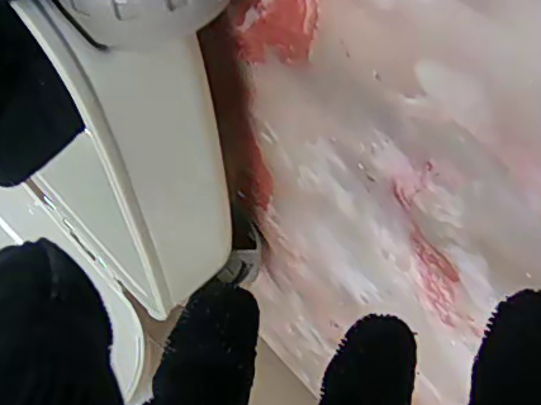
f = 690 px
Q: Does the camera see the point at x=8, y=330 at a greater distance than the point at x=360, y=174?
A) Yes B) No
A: B)
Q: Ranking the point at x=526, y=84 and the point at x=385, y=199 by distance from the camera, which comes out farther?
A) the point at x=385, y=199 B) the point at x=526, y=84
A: A)
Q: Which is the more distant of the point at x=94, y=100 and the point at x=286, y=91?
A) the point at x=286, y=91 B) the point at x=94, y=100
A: A)
